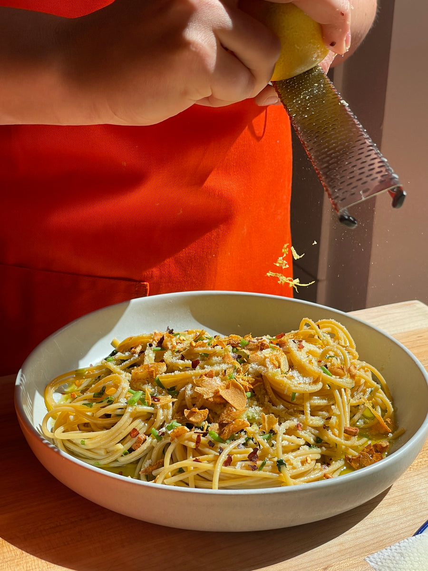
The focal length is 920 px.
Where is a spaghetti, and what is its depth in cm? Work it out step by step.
Position in the image: (227, 410)
Endpoints: (47, 413), (393, 407)
Size in pixels = sqrt((393 - 47)^2 + (413 - 407)^2) = 346 px
Real size ≈ 21.2 cm
Depth = focal length * real size / size in pixels = 920 * 21.2 / 346 = 56.4 cm
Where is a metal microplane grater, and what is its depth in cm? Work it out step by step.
Position in the image: (336, 143)
Endpoints: (294, 77), (394, 207)
Size in pixels = sqrt((394 - 294)^2 + (207 - 77)^2) = 164 px
Real size ≈ 8.7 cm
Depth = focal length * real size / size in pixels = 920 * 8.7 / 164 = 48.8 cm
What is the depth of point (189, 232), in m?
0.711
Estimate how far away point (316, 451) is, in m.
0.548
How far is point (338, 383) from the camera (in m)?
0.581
